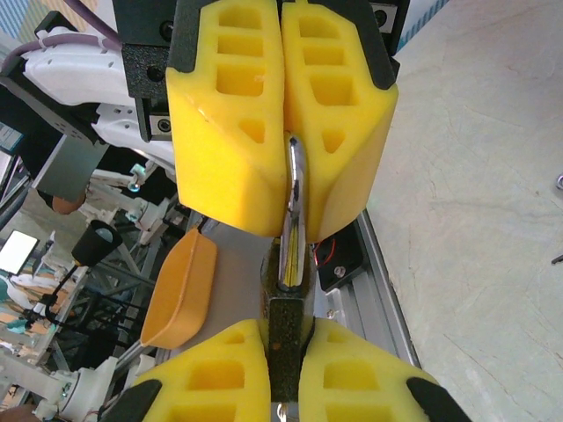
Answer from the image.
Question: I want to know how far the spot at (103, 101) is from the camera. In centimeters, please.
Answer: 33.0 cm

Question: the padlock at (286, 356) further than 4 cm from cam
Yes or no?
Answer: Yes

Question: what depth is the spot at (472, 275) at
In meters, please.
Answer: 0.287 m

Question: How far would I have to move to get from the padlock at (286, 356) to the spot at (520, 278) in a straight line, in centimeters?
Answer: 25.7 cm

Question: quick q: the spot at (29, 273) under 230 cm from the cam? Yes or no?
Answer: No

